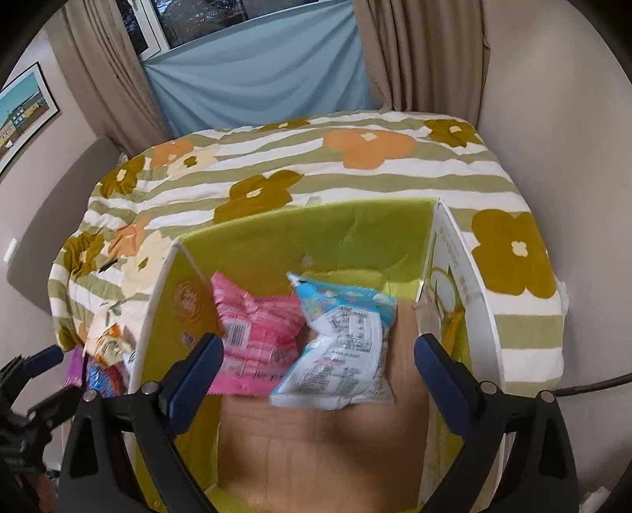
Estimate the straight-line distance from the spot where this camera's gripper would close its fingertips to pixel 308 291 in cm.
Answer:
7.0

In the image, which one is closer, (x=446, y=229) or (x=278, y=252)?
(x=446, y=229)

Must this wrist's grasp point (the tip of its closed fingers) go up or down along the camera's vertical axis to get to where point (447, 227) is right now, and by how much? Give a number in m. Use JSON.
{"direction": "up", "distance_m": 0.067}

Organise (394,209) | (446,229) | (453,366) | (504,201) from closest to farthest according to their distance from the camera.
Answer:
(453,366) → (446,229) → (394,209) → (504,201)

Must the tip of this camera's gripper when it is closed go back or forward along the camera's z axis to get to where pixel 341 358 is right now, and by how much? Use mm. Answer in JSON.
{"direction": "forward", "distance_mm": 36}

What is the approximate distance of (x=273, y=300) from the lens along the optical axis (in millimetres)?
231

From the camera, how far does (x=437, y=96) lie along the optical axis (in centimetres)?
85.1

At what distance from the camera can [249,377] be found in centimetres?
19.2

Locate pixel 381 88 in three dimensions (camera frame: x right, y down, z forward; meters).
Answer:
(0.284, -0.809, 0.832)

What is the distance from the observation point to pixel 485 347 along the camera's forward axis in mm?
110

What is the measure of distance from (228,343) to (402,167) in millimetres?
632

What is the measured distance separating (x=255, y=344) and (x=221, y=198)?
64.4cm

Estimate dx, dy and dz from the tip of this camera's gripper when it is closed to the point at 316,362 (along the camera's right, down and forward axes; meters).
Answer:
(-0.002, 0.032, 0.039)

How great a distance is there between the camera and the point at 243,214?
0.631 m

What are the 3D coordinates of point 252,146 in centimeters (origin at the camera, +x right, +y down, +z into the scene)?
(-24.6, -45.9, 79.7)

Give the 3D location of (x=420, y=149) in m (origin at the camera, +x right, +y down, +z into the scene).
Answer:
(0.313, -0.368, 0.632)

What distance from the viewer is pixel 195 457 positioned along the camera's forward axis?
0.516 feet

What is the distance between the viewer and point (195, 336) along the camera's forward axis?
0.677 ft

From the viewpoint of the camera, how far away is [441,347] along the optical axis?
91 millimetres

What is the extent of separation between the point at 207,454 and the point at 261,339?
14.8cm

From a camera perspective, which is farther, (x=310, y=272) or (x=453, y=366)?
(x=310, y=272)

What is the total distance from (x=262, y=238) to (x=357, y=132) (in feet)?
2.154

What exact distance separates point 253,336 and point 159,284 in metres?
0.094

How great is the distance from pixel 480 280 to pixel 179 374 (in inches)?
6.34

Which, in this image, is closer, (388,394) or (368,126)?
(388,394)

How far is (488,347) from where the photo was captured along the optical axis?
108 mm

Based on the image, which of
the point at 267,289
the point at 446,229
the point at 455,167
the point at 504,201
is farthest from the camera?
the point at 455,167
